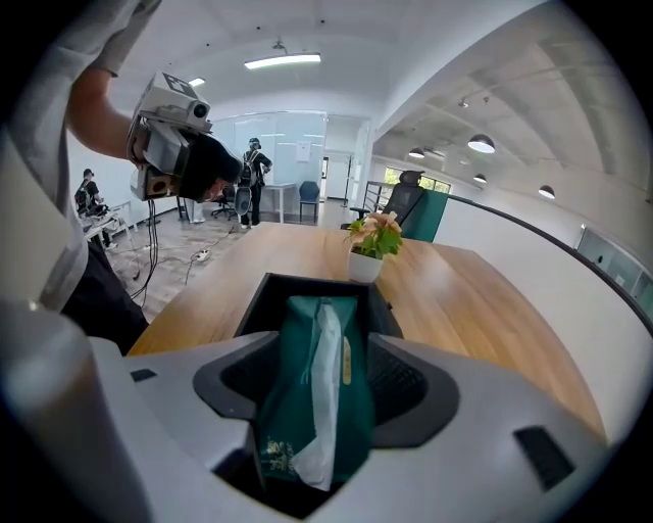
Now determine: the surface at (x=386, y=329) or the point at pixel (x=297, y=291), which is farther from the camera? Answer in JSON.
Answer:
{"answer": "point at pixel (x=297, y=291)"}
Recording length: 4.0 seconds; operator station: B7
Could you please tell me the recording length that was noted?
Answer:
The noted recording length is 4.0 seconds.
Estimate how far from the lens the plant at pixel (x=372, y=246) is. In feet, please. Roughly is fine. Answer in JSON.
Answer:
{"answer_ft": 1}
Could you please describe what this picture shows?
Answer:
A fisheye view shows a green and white soft package held by a gripper near a curved wooden table with potted flowers, in a bright white office with people in the background.
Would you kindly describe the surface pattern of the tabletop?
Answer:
The tabletop has a light brown wood-grain pattern.
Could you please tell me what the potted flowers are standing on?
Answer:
The wooden table
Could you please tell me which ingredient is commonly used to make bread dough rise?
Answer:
Yeast
